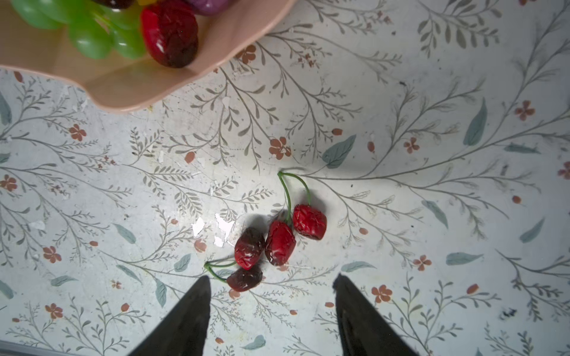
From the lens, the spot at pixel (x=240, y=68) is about 16.1 cm away.
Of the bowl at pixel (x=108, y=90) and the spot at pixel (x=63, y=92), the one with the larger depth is the spot at pixel (x=63, y=92).
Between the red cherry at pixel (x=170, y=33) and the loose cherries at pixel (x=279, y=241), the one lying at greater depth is the loose cherries.
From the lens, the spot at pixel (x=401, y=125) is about 16.3 cm away.
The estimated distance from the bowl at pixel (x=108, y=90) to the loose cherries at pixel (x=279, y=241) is 14.6 cm.
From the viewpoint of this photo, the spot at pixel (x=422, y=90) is 15.8 cm away.
